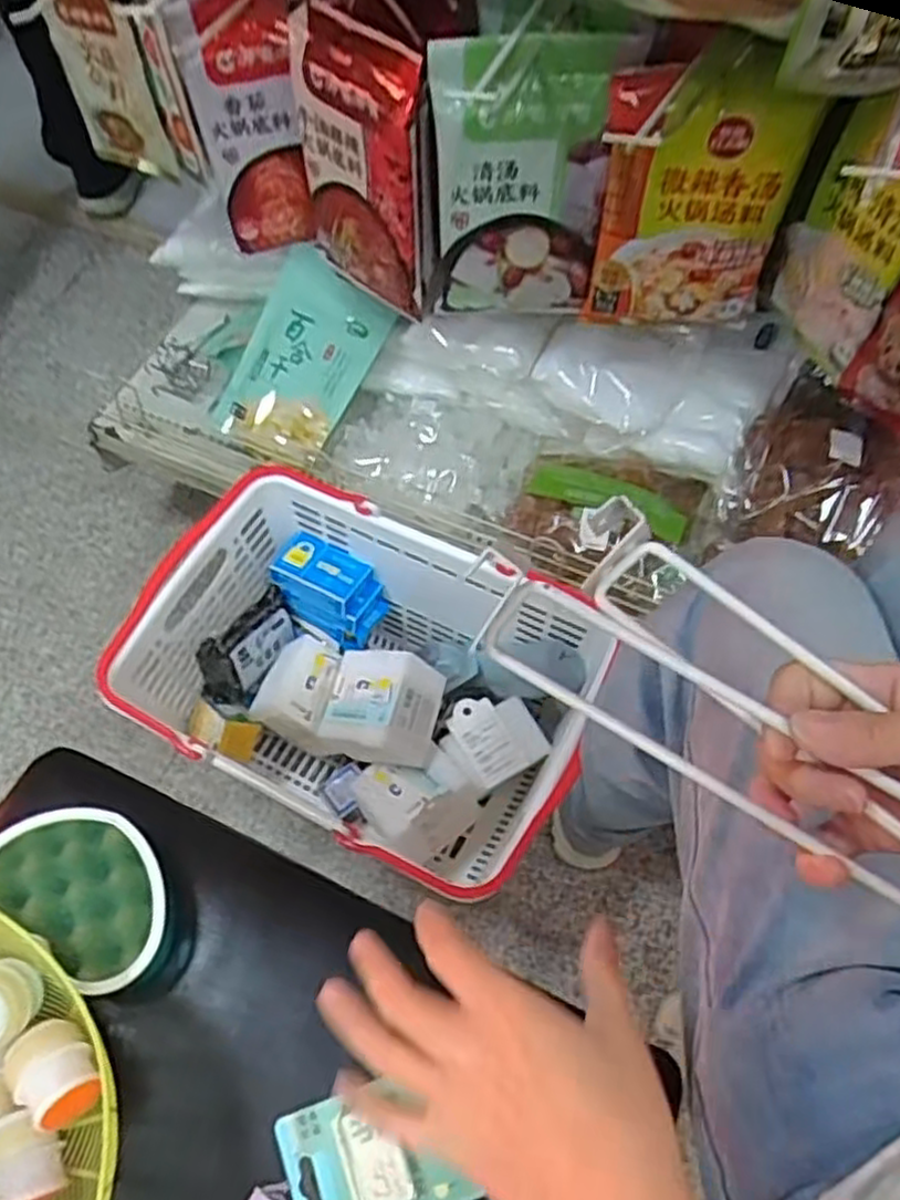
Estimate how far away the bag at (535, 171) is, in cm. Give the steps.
Edges: (535, 33), (535, 311)
Actual span ≈ 23.7 cm
Span in the image = 311 - 33 = 278 px
Focal length ≈ 810 px
Distance from the camera = focal length * actual span / span in the image = 810 * 23.7 / 278 = 69.1 cm
